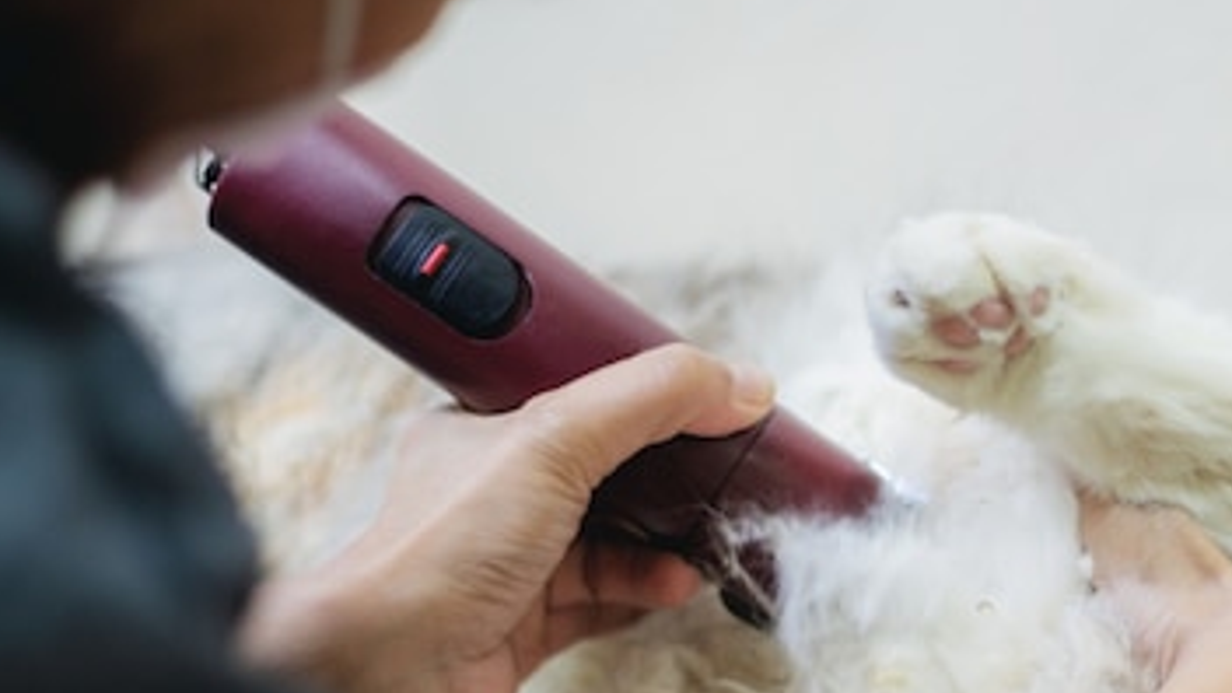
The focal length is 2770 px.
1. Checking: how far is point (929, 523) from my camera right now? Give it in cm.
64.3cm
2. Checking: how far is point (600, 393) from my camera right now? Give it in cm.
59.2cm
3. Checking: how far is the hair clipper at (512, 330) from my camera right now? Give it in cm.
60.1cm
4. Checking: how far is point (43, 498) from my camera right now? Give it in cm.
38.5cm
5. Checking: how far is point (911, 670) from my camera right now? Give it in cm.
63.0cm
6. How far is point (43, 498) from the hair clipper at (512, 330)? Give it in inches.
8.8in
